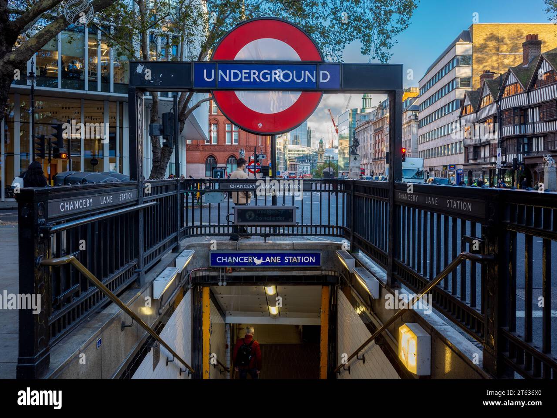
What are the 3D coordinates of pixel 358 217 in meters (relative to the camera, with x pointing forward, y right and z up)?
(7.39, 1.29, -0.13)

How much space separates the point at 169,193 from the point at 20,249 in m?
4.18

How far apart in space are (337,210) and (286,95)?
366 cm

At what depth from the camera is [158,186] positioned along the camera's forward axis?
648 centimetres

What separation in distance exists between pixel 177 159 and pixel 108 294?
8.74 metres

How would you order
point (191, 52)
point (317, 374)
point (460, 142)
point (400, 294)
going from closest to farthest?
point (400, 294)
point (317, 374)
point (191, 52)
point (460, 142)

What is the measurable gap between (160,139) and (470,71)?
65659 millimetres

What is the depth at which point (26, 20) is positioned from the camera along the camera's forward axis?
9.86m

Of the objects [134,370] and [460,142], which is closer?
[134,370]

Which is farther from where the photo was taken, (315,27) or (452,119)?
(452,119)

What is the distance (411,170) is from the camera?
4263 cm

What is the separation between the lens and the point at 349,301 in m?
7.51

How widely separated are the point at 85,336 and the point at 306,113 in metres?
3.24

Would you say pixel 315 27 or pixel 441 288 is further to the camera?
pixel 315 27

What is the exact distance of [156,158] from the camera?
18.8m

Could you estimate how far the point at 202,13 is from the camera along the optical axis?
17.1 metres

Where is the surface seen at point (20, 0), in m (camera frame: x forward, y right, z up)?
(13.90, -7.84, 6.34)

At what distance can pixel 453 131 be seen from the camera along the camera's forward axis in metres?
75.6

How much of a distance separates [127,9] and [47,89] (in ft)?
52.8

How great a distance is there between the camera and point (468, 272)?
7.91 metres

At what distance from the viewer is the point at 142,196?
5527mm

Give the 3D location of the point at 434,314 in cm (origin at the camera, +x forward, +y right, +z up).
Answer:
(427, 146, -99)

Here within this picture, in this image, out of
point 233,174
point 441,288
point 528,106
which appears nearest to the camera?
point 441,288
